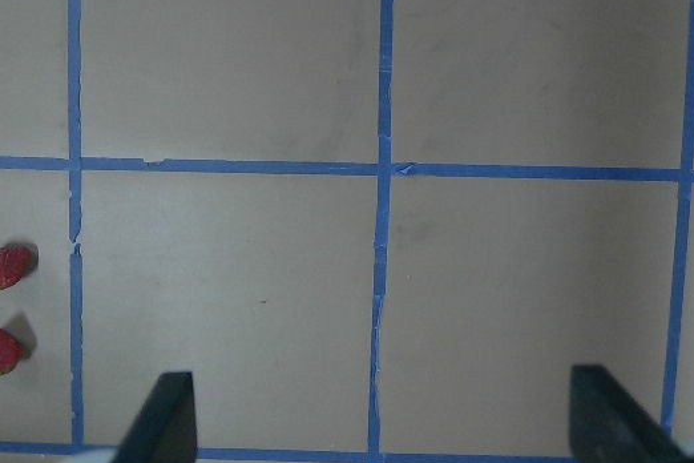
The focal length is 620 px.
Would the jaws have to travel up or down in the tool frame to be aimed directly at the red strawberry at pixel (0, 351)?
down
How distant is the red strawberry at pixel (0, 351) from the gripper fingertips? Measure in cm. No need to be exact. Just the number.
42
